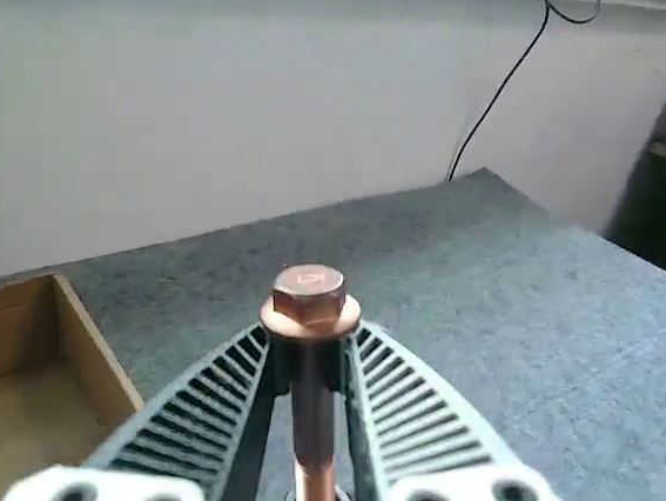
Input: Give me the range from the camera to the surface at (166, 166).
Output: 43.8 centimetres
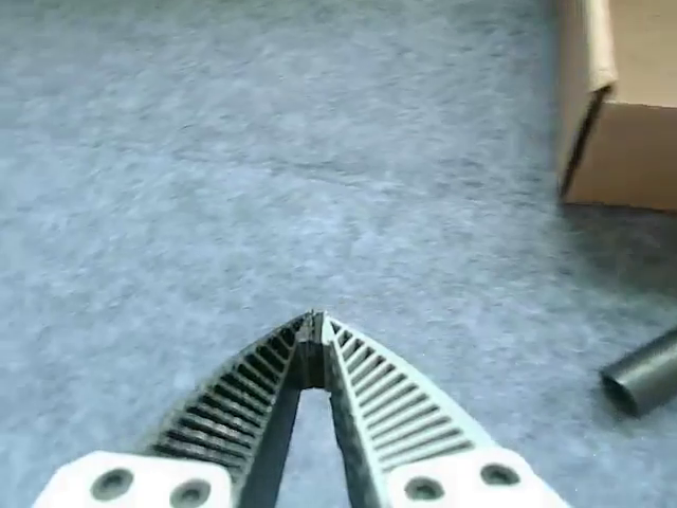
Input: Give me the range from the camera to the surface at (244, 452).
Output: 8.3 centimetres
